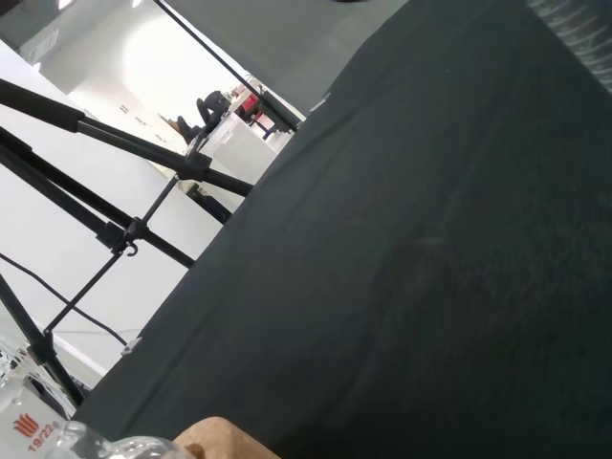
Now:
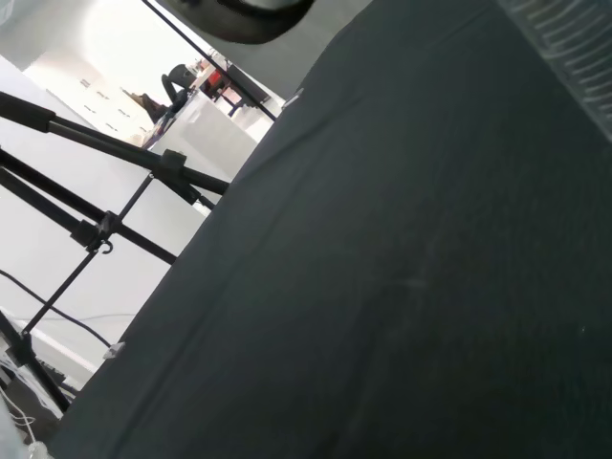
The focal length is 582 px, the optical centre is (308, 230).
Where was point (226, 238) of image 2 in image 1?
[245, 232]
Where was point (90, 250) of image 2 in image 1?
[115, 251]
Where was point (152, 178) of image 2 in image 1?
[177, 179]
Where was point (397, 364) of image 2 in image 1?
[407, 317]
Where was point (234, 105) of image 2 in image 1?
[267, 131]
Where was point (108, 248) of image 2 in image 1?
[133, 250]
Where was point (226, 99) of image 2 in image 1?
[259, 125]
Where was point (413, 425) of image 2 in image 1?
[421, 372]
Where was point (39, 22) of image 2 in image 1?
[82, 49]
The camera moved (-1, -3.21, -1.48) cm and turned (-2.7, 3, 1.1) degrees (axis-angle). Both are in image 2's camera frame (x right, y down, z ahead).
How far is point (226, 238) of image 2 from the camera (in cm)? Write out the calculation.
Same point in image 1: (245, 232)
Lens distortion: small
Corrected for the turn = (245, 232) rotated by (2.7, -3, -1.1) degrees = (214, 206)
Parallax in y = 206 - 238 = -32 px
Pixels from centre = 206 - 230 = -24 px
Depth = (focal length * move down - pixels from centre * move ahead) / parallax = (582 * (-3.21) - (-24) * (-1.48)) / (-32) = (-1868.22 - 35.52) / (-32) = -1903.74 / (-32) = 59.5 cm
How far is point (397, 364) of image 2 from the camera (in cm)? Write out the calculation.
Same point in image 1: (407, 317)
Lens distortion: small
Corrected for the turn = (407, 317) rotated by (2.7, -3, -1.1) degrees = (377, 287)
Parallax in y = 287 - 364 = -77 px
Pixels from centre = 287 - 230 = 57 px
Depth = (focal length * move down - pixels from centre * move ahead) / parallax = (582 * (-3.21) - 57 * (-1.48)) / (-77) = (-1868.22 - (-84.36)) / (-77) = -1783.86 / (-77) = 23.2 cm
